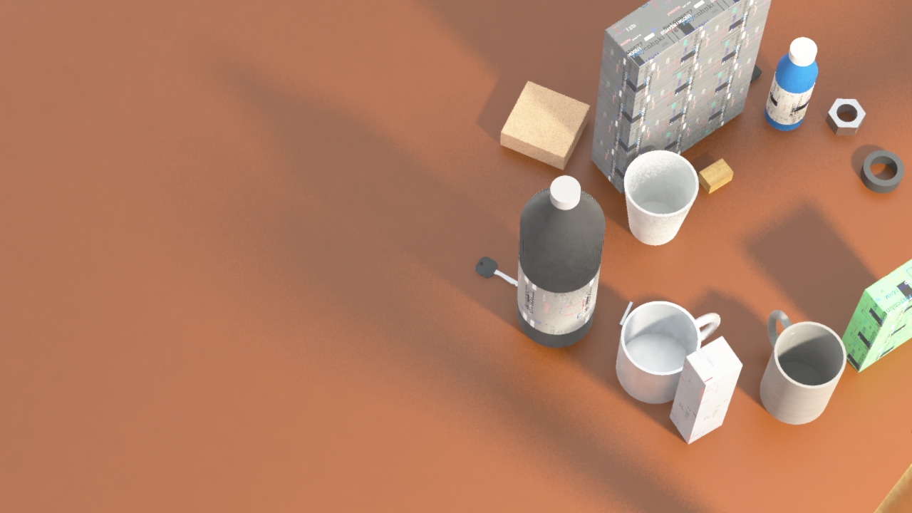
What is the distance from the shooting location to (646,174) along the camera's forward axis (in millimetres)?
2067

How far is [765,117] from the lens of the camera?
2.165 m

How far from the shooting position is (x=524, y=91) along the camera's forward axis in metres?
2.150

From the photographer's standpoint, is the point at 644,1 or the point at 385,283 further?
the point at 644,1

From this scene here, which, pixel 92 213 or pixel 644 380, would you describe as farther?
pixel 92 213

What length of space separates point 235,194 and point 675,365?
55.4 centimetres

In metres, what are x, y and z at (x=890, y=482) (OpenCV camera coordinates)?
(0.475, 0.247, 1.973)

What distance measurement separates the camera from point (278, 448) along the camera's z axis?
200.2 centimetres

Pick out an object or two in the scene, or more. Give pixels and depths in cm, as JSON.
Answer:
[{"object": "box", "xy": [672, 77], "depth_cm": 194.2}, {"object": "bottle", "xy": [559, 263], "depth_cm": 183.9}]

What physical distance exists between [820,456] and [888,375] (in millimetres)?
127

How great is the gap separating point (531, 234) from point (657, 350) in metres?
0.284

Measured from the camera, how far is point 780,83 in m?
2.076

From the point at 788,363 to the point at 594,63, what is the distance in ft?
1.463

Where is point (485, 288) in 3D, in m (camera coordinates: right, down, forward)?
(0.034, 0.037, 2.079)

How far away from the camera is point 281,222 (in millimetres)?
2119

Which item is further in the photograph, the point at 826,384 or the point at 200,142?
the point at 200,142

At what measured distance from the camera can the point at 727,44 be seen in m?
1.967

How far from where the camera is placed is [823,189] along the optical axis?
212.5 cm
